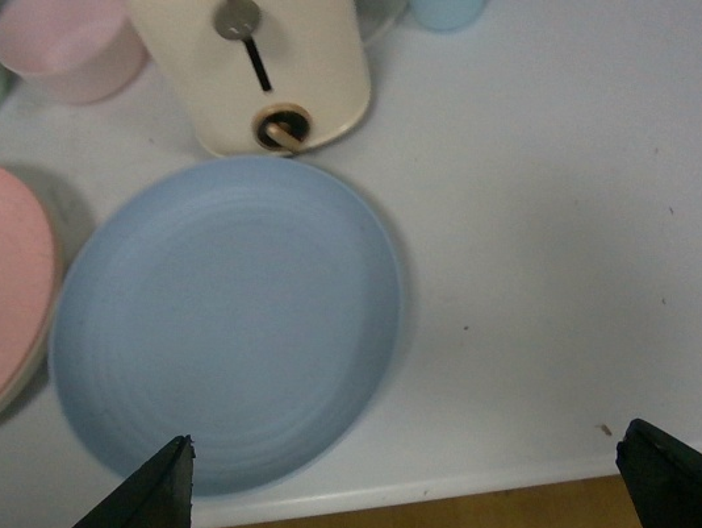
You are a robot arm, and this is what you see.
Q: Would cropping away the left half of the photo leave the part of the blue plate @ (229,312) in it?
A: No.
Q: If this image were rotated 180 degrees, which side of the gripper would the light blue cup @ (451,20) be on, right or left?
A: Left.
Q: If a plan requires the light blue cup to be left of the gripper in the camera view, is that requirement met?
A: No.
